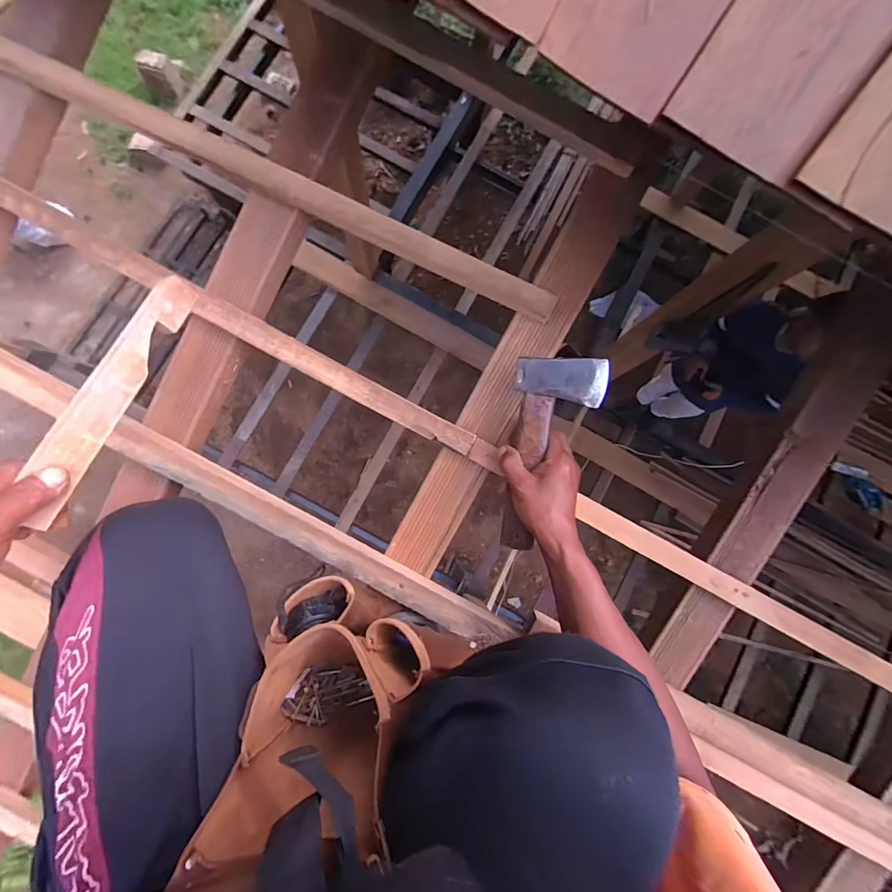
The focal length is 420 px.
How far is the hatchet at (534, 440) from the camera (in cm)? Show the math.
Endpoints: (551, 357), (532, 546)
Actual span ≈ 21.8 cm
Span in pixels = √((551 - 532)² + (546 - 357)²) = 190 px
Distance from the camera = focal length × actual span / span in pixels = 420 × 21.8 / 190 = 48.2 cm
